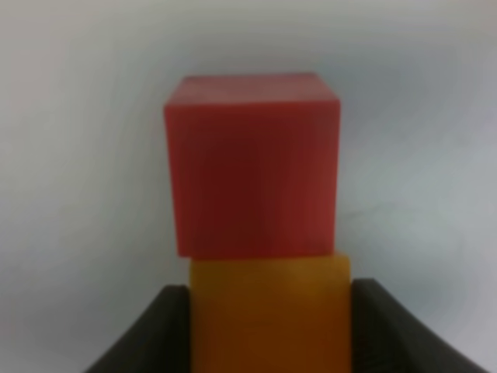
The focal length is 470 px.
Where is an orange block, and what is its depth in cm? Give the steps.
Position in the image: (268, 326)
Edge pixels: (191, 315), (349, 313)
Span in the image = √((349 − 191)² + (315 − 313)²) = 158 px
Real span ≈ 4.0 cm
Depth = focal length × real span ÷ span in the image = 470 × 4.0 ÷ 158 = 11.9 cm
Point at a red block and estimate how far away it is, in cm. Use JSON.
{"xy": [252, 167], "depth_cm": 11.0}
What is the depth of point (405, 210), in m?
0.163
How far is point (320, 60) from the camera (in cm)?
14.2
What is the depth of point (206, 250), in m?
0.118
